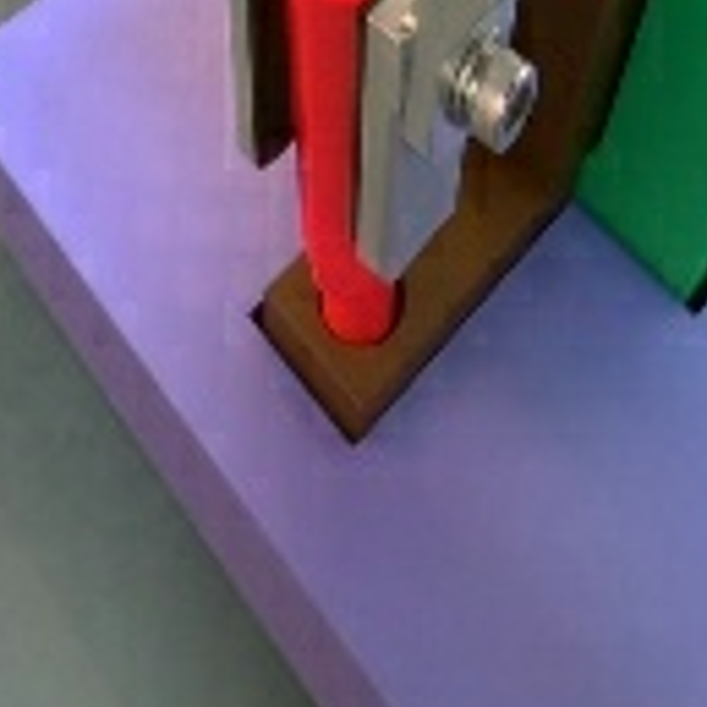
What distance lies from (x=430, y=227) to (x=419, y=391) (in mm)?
43

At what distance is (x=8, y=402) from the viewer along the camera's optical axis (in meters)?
0.240

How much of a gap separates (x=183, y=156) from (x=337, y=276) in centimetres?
6.3

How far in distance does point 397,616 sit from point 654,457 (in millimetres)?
61

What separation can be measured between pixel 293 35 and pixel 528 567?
9.0 centimetres

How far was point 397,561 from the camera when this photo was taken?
17.1cm

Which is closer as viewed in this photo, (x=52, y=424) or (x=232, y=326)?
(x=232, y=326)

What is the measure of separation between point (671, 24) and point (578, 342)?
5.4 cm

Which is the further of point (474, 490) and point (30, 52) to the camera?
point (30, 52)

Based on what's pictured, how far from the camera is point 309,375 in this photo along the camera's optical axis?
18.2cm

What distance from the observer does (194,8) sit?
23.0 centimetres

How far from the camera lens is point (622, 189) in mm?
197

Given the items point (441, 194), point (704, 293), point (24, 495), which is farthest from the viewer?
point (24, 495)

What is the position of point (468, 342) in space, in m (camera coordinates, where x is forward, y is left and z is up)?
(0.192, -0.025, 0.002)

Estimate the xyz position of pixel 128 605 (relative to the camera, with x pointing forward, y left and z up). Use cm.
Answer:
(21.9, 5.8, -4.9)

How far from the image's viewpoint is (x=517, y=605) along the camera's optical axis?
6.65 inches

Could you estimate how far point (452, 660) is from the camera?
16.4 cm

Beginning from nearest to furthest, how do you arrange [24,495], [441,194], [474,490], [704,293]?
[441,194]
[474,490]
[704,293]
[24,495]

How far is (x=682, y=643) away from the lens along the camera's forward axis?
0.552 ft

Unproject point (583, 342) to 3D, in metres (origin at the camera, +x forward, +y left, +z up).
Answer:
(0.194, -0.051, 0.002)

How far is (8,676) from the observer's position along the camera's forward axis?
0.687ft

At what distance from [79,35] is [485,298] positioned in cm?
11.9

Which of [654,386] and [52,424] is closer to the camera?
[654,386]
